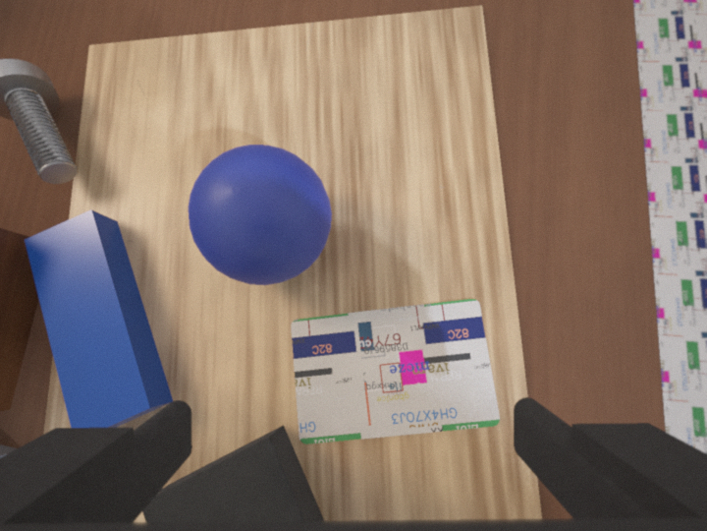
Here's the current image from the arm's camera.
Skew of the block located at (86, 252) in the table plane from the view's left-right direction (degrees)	66
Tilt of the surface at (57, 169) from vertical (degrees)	0
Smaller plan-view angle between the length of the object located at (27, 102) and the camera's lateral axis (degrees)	58
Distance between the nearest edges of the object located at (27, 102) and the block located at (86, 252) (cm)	2.6
